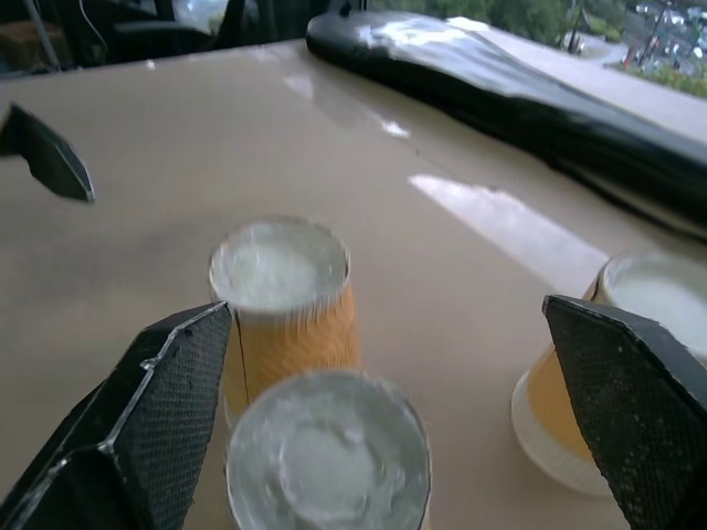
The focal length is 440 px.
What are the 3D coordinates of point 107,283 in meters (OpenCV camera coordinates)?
(-0.146, 0.011, 0.261)

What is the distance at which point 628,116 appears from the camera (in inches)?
13.67

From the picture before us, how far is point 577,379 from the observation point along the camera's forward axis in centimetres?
8.7

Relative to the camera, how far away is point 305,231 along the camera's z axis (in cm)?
16.5

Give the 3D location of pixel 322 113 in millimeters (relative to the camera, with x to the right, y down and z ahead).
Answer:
(-27, -158, 448)

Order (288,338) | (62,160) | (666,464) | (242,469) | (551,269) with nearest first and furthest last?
1. (666,464)
2. (242,469)
3. (288,338)
4. (62,160)
5. (551,269)

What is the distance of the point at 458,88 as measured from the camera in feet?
1.383

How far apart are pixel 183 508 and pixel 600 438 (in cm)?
7.4

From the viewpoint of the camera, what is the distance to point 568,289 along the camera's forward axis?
261mm

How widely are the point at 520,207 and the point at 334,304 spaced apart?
0.230 meters

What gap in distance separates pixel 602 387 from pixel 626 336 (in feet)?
0.039

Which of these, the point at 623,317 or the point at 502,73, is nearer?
the point at 623,317

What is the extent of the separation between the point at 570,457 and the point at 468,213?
184 mm

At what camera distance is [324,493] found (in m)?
0.100

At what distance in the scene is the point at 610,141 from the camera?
1.080ft

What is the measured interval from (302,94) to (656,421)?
48.6 cm

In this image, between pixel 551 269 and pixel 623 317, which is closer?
pixel 623 317

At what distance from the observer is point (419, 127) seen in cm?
42.0

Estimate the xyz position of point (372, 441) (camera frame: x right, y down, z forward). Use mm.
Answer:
(6, 44, 108)

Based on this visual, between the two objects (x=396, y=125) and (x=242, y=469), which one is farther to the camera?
(x=396, y=125)

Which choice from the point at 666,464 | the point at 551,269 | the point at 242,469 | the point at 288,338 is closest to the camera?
the point at 666,464

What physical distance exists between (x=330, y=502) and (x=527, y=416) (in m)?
0.126

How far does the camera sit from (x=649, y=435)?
0.066 m
